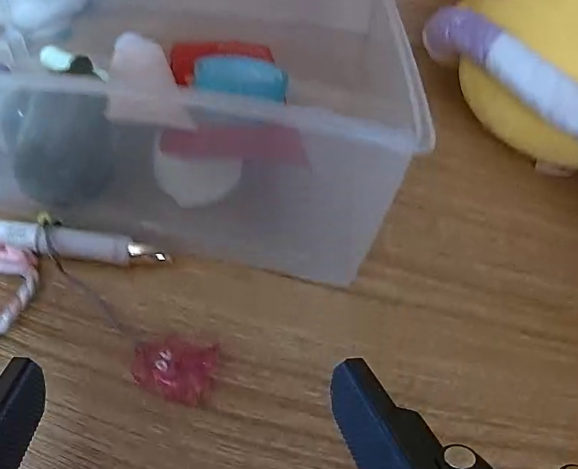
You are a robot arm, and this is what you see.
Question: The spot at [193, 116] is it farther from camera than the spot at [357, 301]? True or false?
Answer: False.

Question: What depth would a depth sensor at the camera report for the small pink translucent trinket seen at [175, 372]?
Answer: Approximately 5.4 inches.

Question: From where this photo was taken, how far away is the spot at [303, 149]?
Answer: Approximately 4.9 inches.

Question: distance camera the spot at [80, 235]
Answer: Approximately 6.3 inches.

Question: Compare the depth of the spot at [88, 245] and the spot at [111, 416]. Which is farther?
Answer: The spot at [88, 245].

